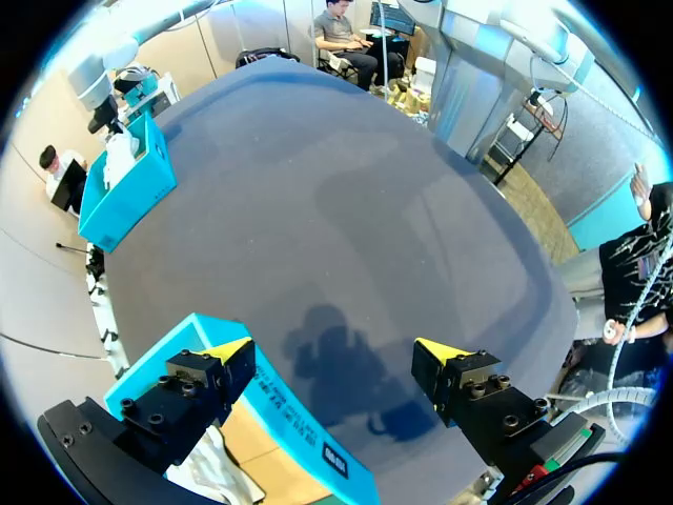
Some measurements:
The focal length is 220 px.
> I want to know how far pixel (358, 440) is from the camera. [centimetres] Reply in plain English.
The depth of pixel (358, 440) is 27.6 centimetres.
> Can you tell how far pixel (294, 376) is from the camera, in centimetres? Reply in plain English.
The range from the camera to pixel (294, 376) is 31.7 centimetres.
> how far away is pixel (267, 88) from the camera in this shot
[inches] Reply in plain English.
Pixel (267, 88) appears at a camera distance of 23.8 inches.
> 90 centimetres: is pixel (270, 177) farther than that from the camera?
nope
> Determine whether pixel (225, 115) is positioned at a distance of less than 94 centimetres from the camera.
yep
